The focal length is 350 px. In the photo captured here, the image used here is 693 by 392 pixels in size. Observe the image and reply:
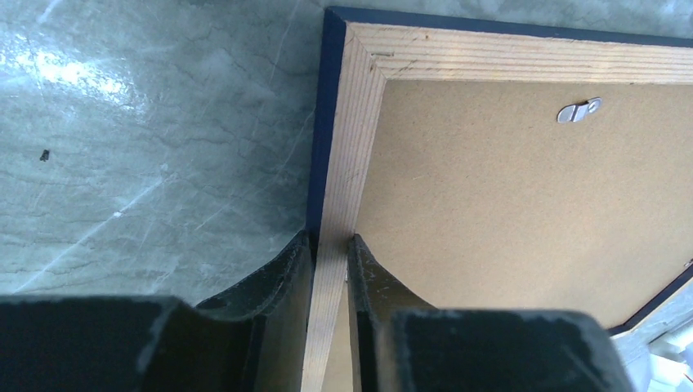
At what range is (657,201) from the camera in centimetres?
23.6

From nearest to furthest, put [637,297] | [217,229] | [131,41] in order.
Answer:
[131,41], [217,229], [637,297]

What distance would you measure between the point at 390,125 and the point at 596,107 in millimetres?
101

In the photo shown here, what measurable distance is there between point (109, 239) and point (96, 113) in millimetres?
49

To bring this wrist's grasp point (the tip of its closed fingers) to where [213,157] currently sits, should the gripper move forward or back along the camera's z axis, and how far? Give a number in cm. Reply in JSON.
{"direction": "back", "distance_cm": 3.0}

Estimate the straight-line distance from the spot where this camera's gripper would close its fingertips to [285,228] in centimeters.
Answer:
2.0

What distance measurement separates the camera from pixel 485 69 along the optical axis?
10.9cm

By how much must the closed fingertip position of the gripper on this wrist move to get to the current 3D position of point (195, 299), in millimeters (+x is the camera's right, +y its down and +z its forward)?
(-62, 29, 11)

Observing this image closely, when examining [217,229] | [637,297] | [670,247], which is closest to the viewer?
[217,229]

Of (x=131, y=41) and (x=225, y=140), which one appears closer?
(x=131, y=41)

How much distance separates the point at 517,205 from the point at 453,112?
80 millimetres

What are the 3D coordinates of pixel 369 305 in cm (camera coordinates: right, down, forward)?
(0.5, 2.3, 7.5)

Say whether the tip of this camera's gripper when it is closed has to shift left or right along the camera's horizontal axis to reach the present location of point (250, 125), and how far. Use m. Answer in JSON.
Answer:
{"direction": "left", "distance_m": 0.025}

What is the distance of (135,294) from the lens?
0.14 metres

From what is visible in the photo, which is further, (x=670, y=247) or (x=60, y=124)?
(x=670, y=247)

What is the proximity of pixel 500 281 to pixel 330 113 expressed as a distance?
18.4 cm

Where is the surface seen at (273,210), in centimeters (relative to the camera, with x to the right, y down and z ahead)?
(-2.9, 0.5, 14.2)

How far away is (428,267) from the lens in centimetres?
19.1

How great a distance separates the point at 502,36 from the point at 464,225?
0.321 feet

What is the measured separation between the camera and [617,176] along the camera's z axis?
19.8 centimetres

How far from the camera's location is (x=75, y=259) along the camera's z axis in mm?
126

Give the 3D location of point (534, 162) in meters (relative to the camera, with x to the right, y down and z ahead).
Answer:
(0.089, -0.017, 0.164)

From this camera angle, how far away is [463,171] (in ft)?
0.50

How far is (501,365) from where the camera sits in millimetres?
31

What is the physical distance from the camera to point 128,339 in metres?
0.03

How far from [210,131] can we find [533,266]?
0.716ft

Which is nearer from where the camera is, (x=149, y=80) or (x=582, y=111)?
(x=149, y=80)
